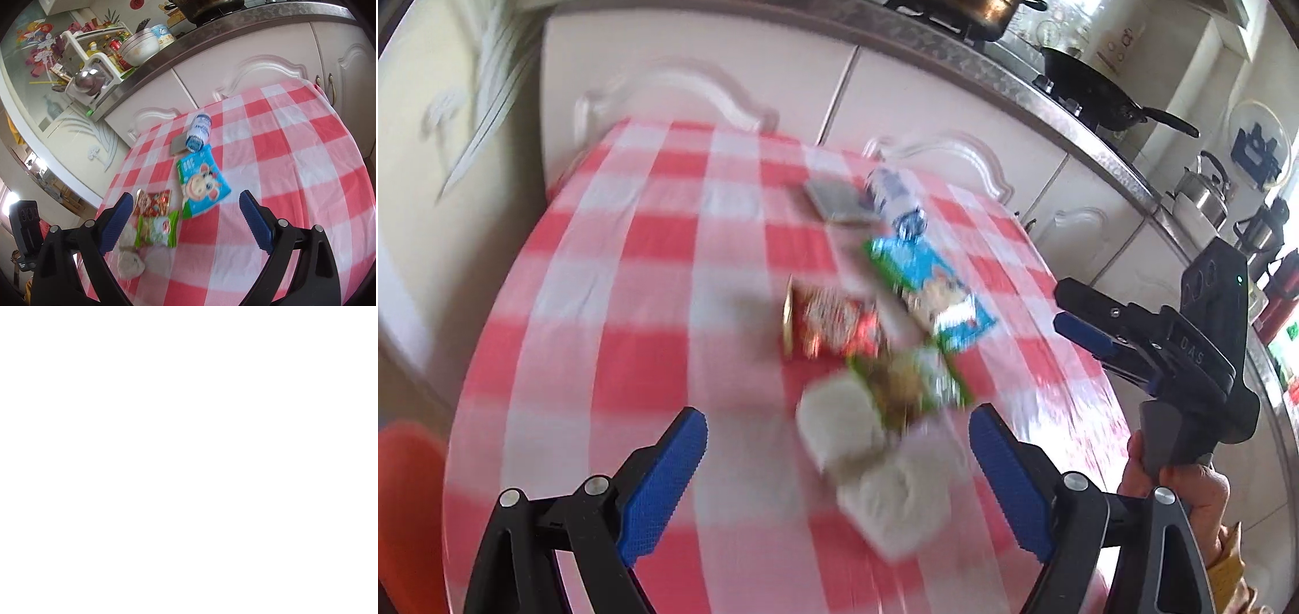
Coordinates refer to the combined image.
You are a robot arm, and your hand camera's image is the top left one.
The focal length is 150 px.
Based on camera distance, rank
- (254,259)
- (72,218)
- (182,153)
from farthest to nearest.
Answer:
(72,218) → (182,153) → (254,259)

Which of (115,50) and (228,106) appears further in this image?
(115,50)

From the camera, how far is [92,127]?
575 millimetres

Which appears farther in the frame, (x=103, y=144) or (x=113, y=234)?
(x=103, y=144)

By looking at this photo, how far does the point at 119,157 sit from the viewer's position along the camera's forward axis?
27.15 inches

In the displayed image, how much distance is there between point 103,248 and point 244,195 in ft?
0.343

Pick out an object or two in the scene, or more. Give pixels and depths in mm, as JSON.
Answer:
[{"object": "flat grey card", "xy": [178, 146], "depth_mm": 313}, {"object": "green snack packet", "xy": [158, 230], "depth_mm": 174}, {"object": "blue cartoon-cow packet", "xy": [202, 184], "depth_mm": 197}, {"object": "dish rack", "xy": [115, 74], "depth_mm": 374}, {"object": "red packet", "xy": [152, 203], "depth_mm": 226}]

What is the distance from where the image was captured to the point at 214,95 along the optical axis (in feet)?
1.230

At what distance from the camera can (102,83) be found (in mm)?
408

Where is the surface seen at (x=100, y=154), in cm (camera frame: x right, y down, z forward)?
(-41.0, 0.6, 60.6)

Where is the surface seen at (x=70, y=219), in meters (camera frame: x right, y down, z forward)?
(-1.905, 1.097, 1.612)

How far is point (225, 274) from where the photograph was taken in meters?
0.111

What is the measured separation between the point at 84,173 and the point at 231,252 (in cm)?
63.7

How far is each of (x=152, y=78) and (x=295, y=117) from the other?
14.76 inches

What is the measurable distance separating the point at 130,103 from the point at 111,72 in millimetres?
136

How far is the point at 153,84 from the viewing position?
1.284 ft

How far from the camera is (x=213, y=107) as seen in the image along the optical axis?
363 mm

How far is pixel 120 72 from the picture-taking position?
0.399 meters
